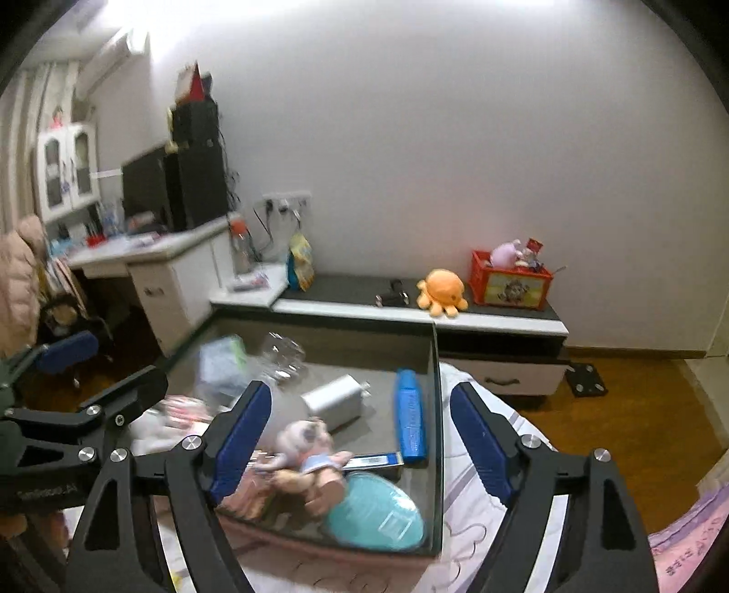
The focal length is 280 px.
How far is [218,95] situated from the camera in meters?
0.955

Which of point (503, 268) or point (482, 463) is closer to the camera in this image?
point (482, 463)

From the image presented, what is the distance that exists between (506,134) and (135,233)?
1.984 metres

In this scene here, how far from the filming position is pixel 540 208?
1006 mm

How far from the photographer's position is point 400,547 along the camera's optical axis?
0.413 feet

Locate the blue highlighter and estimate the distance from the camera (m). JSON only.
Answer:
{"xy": [410, 415], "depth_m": 0.237}

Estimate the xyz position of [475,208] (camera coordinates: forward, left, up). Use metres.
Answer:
(1.076, -0.504, 0.449)

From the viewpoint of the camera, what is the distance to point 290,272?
117.9 cm

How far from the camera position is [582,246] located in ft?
3.379

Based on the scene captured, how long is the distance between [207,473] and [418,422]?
0.202 m

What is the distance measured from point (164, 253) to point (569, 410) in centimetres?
183.2

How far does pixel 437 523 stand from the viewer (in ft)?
0.417

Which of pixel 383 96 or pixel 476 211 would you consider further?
pixel 476 211

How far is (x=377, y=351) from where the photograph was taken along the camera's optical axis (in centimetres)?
32.0

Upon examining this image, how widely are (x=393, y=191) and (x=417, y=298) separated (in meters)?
0.465

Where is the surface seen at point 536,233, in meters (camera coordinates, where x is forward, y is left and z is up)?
(1.065, -0.812, 0.364)

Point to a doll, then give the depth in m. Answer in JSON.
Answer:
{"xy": [310, 452], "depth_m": 0.168}

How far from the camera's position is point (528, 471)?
58 millimetres

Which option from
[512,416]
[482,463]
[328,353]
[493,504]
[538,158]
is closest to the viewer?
[482,463]
